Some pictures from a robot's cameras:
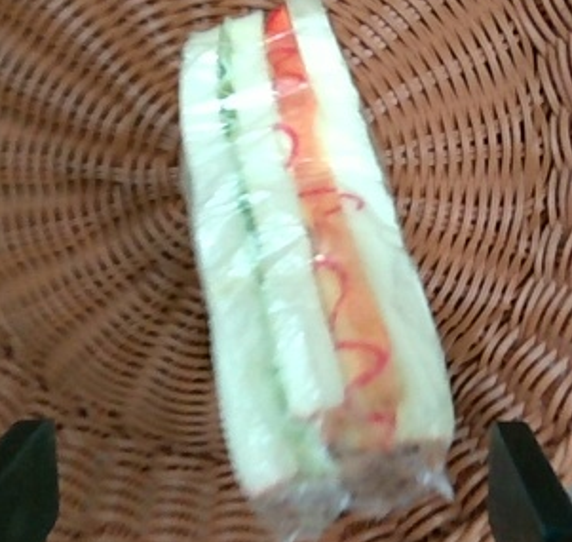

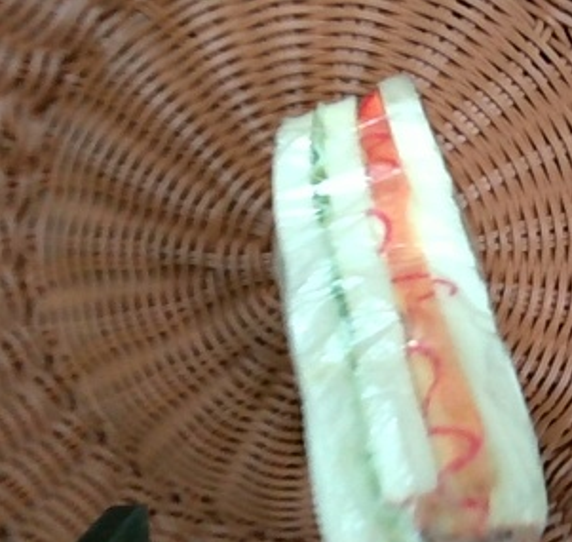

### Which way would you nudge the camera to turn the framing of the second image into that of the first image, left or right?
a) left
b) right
b

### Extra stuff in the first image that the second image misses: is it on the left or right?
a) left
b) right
b

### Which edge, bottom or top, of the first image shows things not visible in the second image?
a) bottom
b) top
a

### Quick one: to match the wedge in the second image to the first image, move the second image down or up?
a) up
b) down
a

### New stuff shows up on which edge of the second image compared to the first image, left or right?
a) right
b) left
b

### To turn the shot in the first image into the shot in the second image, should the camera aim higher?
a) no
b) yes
b

